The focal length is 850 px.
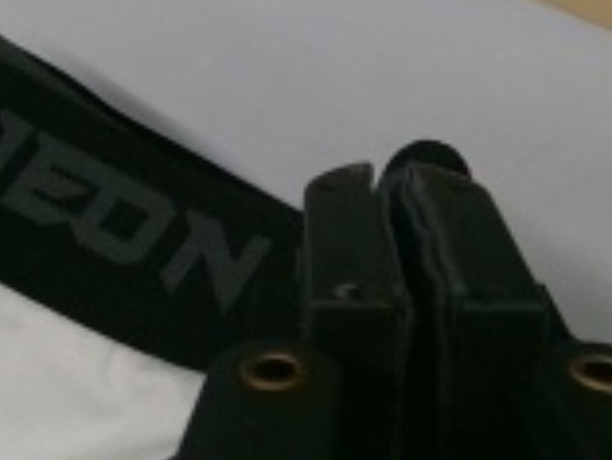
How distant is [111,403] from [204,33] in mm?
104

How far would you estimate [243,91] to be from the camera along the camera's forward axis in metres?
0.211

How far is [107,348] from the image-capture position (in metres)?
0.175

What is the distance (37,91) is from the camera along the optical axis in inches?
6.23

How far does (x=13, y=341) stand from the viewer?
17.8 cm

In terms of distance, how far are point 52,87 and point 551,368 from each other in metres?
0.117

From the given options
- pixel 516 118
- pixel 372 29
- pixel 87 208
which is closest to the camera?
pixel 87 208

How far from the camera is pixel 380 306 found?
78mm

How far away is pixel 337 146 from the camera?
19.9 centimetres

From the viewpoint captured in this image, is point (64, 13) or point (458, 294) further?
point (64, 13)

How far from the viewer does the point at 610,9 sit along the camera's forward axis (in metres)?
0.239

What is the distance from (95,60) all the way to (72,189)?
0.079 m

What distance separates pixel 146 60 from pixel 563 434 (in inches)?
7.00

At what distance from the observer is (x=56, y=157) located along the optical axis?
156 mm

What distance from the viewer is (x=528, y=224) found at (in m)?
0.181

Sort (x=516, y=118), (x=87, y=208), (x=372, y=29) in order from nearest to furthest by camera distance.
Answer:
(x=87, y=208), (x=516, y=118), (x=372, y=29)

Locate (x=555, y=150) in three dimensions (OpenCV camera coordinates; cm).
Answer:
(5.6, -1.8, 19.0)

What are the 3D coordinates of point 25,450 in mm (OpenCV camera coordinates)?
(-54, 42, 166)

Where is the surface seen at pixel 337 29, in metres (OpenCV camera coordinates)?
(0.008, -0.053, 0.218)

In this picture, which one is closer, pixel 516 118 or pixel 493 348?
pixel 493 348

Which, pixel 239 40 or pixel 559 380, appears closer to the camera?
pixel 559 380

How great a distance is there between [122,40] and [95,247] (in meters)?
0.091
